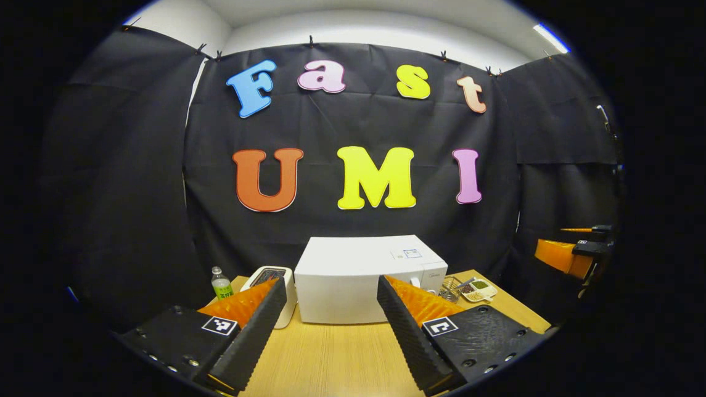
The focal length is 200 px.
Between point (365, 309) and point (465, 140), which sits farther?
point (465, 140)

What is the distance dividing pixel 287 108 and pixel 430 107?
0.670 meters

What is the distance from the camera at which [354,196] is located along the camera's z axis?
2.628 ft

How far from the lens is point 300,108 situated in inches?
29.15

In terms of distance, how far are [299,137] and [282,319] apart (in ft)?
2.435

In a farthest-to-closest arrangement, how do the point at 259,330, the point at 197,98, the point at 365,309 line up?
the point at 197,98, the point at 365,309, the point at 259,330

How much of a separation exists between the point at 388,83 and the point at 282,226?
34.52 inches

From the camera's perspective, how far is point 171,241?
531 millimetres

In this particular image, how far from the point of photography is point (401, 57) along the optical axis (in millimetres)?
763

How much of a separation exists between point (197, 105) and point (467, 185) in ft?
4.437

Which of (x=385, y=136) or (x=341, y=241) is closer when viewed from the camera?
(x=341, y=241)

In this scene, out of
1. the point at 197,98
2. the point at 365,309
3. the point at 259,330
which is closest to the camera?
the point at 259,330

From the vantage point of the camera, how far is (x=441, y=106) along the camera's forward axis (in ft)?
2.669

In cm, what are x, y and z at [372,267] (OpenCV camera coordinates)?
(5.0, 19.0, 45.2)

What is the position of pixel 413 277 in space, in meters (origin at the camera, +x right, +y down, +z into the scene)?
(0.155, 0.225, 0.444)

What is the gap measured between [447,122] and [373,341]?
1.028m

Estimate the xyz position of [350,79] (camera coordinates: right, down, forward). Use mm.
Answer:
(1, -622, 753)

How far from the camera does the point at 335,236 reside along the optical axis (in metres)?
0.797

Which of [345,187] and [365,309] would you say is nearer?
[365,309]

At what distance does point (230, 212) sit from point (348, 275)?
57.2cm

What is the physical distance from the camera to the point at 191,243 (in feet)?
2.040

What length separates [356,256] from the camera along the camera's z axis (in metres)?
0.517

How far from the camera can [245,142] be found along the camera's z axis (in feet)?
2.320
